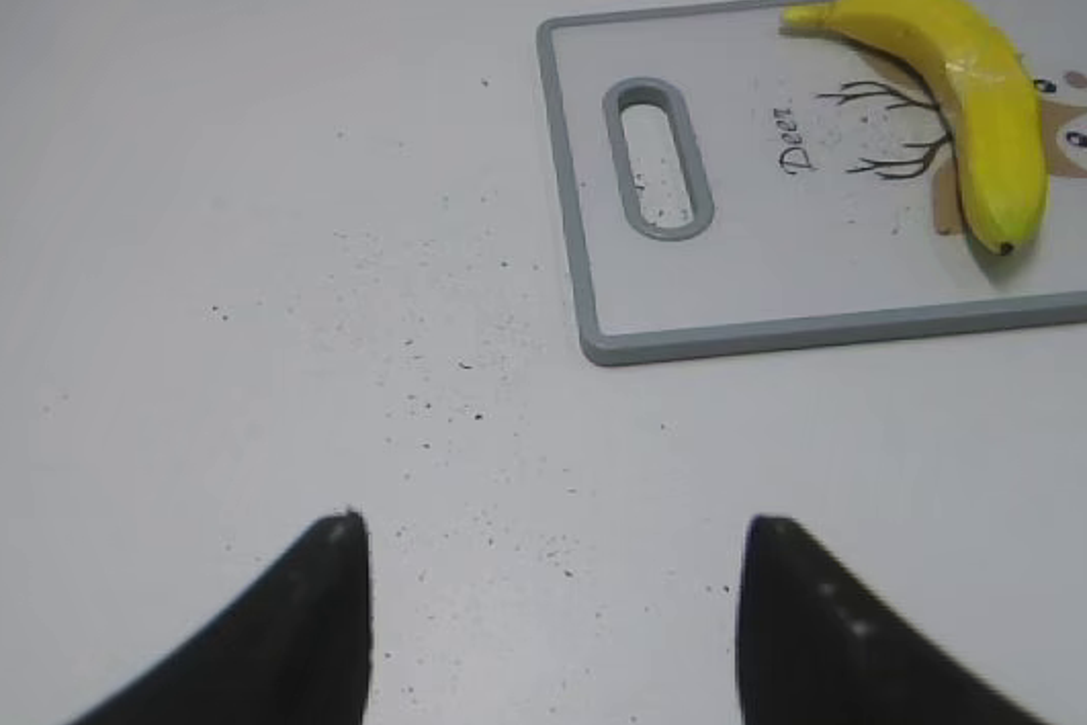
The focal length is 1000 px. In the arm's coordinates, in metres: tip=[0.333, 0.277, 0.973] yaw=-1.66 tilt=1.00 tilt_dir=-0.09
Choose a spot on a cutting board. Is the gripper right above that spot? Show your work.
Cutting board: at (858, 324)
Where the gripper would land: below the image
Error right in the image ≈ 0.129 m
Error up in the image ≈ 0.200 m
Image right, in the arm's axes = (cos(yaw), sin(yaw)) = (cos(-1.66), sin(-1.66)) = (-0.089, -0.996)
Image up, in the arm's axes = (-sin(yaw), cos(yaw)) = (0.996, -0.089)
Move = error right × image right + error up × image up = 0.129 × (-0.089, -0.996) + 0.200 × (0.996, -0.089) = (0.188, -0.146) m
Goal = tip + move = (0.333, 0.277) + (0.188, -0.146) = (0.521, 0.131) m
Length of the move = √(0.188² + (-0.146)²) = 0.238 m
Lined up (within 0.02 m)? 0.238 ≥ 0.02, so no
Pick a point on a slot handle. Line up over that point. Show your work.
Slot handle: at (658, 160)
Where the gripper would land: below the image
Error right in the image ≈ 0.054 m
Error up in the image ≈ 0.303 m
Image right, in the arm's axes = (cos(yaw), sin(yaw)) = (cos(-1.66), sin(-1.66)) = (-0.089, -0.996)
Image up, in the arm's axes = (-sin(yaw), cos(yaw)) = (0.996, -0.089)
Move = error right × image right + error up × image up = 0.054 × (-0.089, -0.996) + 0.303 × (0.996, -0.089) = (0.297, -0.081) m
Goal = tip + move = (0.333, 0.277) + (0.297, -0.081) = (0.630, 0.196) m
Length of the move = √(0.297² + (-0.081)²) = 0.308 m
Already lined up (within 0.02 m)? 0.308 ≥ 0.02, so no
